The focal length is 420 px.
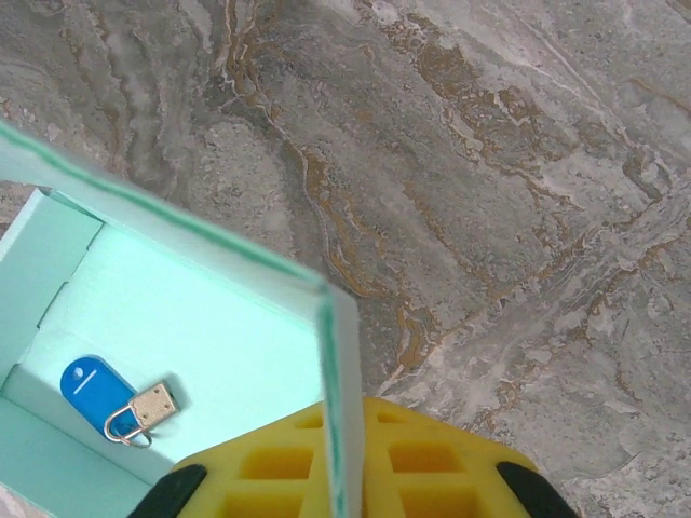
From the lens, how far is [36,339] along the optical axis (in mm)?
206

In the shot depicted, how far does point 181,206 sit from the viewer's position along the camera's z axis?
223 millimetres

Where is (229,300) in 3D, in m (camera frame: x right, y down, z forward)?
(-0.058, 0.020, 0.208)

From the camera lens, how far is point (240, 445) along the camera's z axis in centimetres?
7.0

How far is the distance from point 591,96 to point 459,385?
170 millimetres

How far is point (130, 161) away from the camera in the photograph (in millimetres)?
229

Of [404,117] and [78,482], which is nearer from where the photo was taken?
[78,482]

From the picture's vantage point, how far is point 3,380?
202mm

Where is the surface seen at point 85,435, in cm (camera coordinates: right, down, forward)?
(-12.4, 8.4, 19.8)

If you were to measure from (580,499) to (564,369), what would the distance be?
0.057 metres

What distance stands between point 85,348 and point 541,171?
24.7 cm

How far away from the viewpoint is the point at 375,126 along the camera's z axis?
0.227 metres

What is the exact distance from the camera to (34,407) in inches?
7.92

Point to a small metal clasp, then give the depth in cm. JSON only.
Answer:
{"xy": [154, 405], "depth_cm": 19.6}

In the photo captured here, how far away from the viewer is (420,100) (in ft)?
0.751

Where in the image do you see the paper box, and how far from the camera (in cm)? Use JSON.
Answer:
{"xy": [195, 313], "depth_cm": 20.7}

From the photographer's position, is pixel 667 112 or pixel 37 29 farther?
pixel 37 29

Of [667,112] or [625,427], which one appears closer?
[625,427]

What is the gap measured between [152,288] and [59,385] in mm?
63
